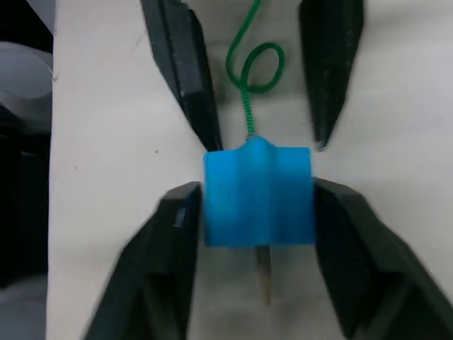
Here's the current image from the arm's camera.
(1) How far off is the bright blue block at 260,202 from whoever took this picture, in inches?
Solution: I'd estimate 3.2 inches.
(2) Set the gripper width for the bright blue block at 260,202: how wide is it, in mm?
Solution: I'd say 33 millimetres.
